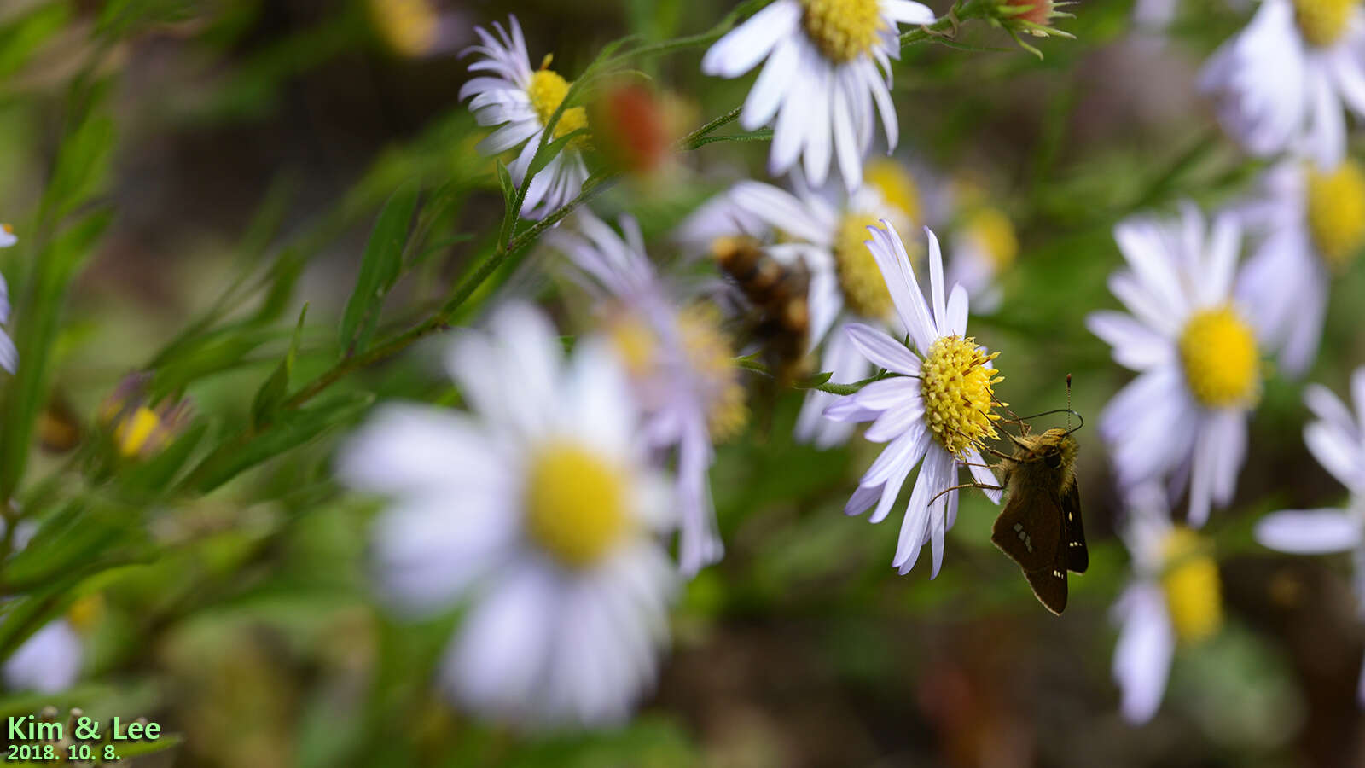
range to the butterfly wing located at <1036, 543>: 15 centimetres.
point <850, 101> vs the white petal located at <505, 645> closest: The white petal located at <505, 645>.
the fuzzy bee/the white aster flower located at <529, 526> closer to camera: The white aster flower.
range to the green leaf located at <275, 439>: 14 centimetres.
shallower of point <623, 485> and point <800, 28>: Point <623, 485>.
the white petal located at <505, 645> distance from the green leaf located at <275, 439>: 5 centimetres.
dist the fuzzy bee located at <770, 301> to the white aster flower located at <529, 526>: 5 centimetres.
